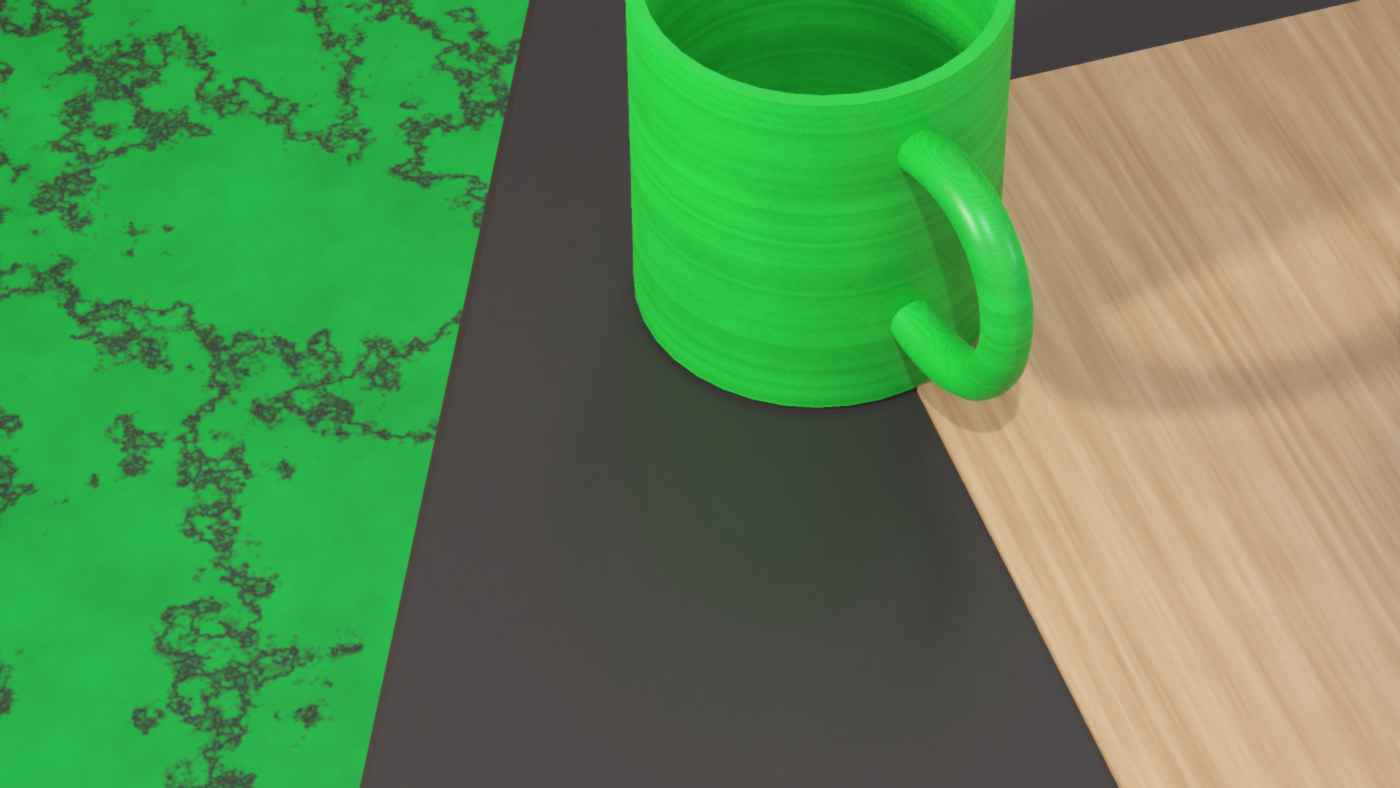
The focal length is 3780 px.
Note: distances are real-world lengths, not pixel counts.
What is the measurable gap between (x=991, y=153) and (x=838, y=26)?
0.06m

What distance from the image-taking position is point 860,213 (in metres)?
0.71

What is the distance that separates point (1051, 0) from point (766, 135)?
0.518 ft

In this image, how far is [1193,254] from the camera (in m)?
0.78

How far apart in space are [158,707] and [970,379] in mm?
1234

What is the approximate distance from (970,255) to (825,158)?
0.03 metres

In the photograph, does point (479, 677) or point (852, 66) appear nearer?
point (479, 677)

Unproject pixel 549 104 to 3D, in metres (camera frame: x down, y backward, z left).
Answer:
(-0.063, -0.817, 0.033)

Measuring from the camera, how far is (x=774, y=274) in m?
0.73

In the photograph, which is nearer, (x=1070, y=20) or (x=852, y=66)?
(x=852, y=66)

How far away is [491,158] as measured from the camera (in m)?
2.17

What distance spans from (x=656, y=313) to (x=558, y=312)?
2.4 cm

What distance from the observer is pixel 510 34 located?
224.9 cm

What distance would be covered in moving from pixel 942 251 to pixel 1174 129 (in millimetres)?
97

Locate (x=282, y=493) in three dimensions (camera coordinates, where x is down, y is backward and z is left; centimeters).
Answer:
(5.2, -199.5, 22.0)

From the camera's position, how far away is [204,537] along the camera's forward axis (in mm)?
1974

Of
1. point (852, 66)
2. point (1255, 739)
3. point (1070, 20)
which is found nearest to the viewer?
point (1255, 739)

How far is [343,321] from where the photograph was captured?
2.08 meters

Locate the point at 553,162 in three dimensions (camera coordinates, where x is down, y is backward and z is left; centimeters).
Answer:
(-4.9, -80.5, 3.1)

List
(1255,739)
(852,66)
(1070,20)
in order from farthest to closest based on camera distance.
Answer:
(1070,20) > (852,66) > (1255,739)

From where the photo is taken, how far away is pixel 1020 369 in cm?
70.7

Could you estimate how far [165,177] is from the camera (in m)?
2.17
